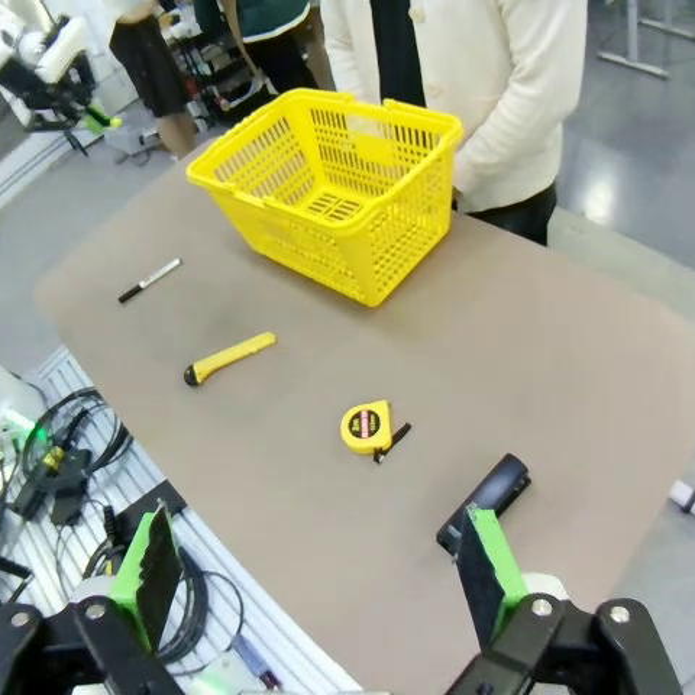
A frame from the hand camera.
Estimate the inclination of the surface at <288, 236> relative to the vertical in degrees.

8 deg

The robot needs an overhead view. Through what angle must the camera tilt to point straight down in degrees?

39 deg

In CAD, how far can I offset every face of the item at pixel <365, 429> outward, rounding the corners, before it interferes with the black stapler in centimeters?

11.8 cm

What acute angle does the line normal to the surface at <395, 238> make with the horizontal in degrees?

8 deg

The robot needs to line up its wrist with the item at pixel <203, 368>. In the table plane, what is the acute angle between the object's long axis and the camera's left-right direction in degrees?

28 deg

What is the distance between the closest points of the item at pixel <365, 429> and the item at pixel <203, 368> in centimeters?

18.2 cm

